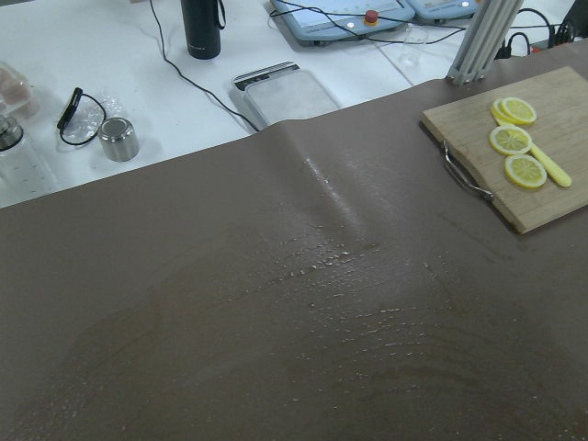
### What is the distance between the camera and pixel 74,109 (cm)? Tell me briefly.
72.5 cm, roughly.

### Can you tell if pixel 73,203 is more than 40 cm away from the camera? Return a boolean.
True

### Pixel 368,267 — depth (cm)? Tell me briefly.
The camera is 52.9 cm from pixel 368,267.

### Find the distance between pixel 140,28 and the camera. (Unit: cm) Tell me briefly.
Looks like 95.0 cm.

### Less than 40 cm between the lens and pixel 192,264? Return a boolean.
False

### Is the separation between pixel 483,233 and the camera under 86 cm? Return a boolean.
True

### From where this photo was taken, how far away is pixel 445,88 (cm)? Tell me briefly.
The camera is 72.3 cm from pixel 445,88.

